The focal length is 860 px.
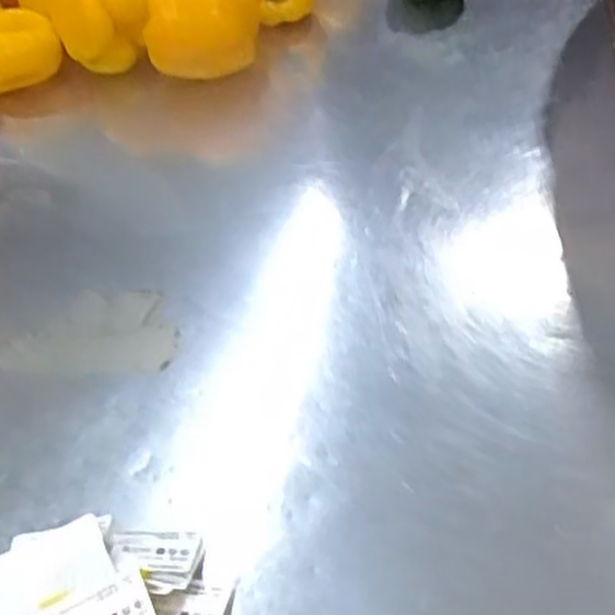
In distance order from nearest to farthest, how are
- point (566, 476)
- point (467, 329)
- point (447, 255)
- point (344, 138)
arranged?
point (566, 476)
point (467, 329)
point (447, 255)
point (344, 138)

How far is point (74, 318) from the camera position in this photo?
2.060 feet

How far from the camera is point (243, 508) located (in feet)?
1.638

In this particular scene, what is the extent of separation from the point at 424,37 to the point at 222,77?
0.202m

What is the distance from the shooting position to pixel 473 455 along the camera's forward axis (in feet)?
1.688

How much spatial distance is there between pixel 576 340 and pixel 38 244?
0.419m

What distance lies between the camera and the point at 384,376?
22.06 inches

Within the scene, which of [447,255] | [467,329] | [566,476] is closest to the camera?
[566,476]

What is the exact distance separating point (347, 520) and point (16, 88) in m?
0.577

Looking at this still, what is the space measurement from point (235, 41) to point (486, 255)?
333 millimetres

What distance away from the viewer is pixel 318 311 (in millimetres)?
608

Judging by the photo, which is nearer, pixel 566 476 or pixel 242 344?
pixel 566 476

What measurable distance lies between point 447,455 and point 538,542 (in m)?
0.076

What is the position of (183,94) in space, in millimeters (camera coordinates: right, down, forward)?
(-125, -215, 873)

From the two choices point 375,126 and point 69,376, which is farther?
point 375,126

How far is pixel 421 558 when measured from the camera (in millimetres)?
467

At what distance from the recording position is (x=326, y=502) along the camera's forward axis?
0.499 meters

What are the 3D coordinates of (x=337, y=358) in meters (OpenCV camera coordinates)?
(0.020, 0.034, 0.573)

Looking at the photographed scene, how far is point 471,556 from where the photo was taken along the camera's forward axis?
0.464 meters

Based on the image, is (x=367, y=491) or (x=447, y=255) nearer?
(x=367, y=491)

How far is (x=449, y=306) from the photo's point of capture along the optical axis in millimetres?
600

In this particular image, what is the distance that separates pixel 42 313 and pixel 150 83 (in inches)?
12.87

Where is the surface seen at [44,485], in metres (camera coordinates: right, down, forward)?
(-0.158, 0.107, 0.527)
